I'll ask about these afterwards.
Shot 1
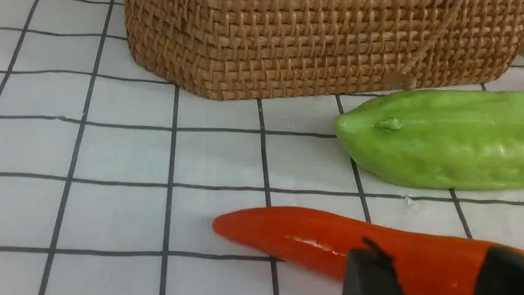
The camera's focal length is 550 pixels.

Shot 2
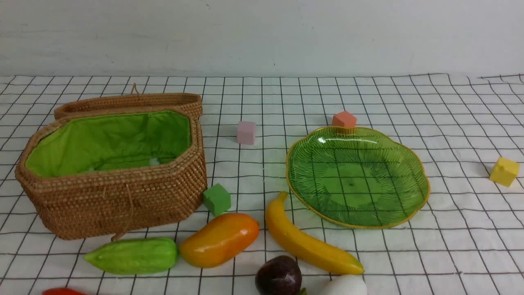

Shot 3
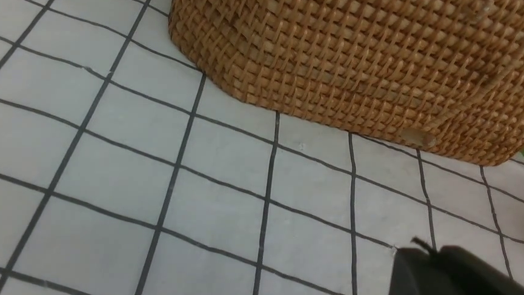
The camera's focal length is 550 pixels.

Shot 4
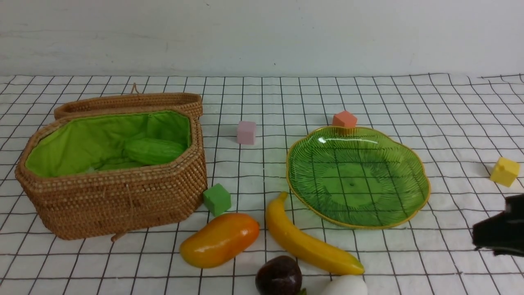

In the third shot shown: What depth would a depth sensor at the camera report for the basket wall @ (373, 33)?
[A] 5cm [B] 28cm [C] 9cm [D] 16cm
B

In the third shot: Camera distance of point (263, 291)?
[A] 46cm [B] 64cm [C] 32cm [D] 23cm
D

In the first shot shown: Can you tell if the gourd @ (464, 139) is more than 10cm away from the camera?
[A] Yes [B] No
A

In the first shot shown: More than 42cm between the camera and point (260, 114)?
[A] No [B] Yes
A

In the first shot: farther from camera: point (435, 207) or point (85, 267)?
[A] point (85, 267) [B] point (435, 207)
B

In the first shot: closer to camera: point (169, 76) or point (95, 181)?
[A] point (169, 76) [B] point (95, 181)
B

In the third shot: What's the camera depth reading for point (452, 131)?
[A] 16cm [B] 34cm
B

